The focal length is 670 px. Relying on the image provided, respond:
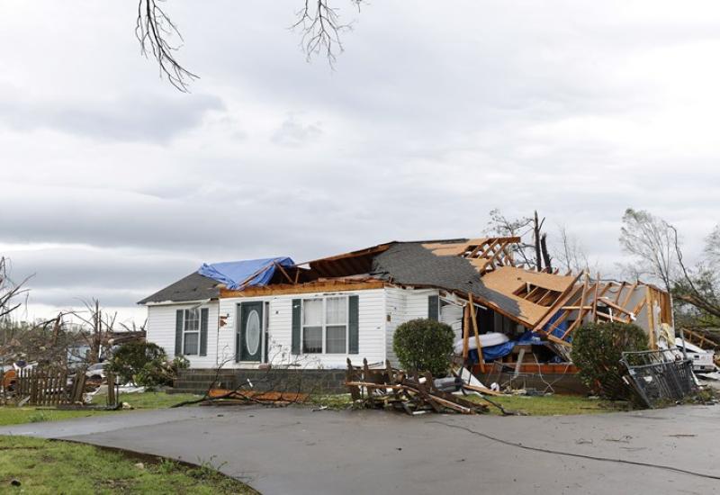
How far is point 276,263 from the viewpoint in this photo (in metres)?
22.8

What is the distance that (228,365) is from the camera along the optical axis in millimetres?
21922

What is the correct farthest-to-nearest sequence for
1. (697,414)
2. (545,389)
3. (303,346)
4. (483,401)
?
(303,346)
(545,389)
(483,401)
(697,414)

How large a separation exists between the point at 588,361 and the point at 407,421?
5.62 meters

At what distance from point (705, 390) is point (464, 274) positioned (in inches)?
280

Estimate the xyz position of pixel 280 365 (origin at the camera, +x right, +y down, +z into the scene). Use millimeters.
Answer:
(-2331, 3464, 19688)

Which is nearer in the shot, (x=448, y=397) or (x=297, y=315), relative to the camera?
(x=448, y=397)

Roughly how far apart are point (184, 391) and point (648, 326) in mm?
13886

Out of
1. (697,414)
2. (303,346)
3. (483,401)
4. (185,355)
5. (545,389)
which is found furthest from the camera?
(185,355)

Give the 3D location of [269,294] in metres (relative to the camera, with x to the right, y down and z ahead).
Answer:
(-2.87, 1.50, 21.31)

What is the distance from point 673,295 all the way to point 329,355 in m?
15.0

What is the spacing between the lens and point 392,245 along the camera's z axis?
78.0 ft

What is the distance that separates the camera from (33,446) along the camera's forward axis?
29.7 ft

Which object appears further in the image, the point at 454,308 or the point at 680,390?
the point at 454,308

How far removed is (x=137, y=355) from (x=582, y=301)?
14514 millimetres

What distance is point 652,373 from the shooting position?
544 inches

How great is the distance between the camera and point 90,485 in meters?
6.95

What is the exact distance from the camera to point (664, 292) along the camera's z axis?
22.6m

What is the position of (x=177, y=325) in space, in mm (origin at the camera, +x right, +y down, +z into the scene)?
(-6650, 2841, 24547)

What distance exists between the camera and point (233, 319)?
2180cm

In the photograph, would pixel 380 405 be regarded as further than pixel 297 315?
No

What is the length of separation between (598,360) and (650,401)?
1.62 meters

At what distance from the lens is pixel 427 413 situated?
12.5 m
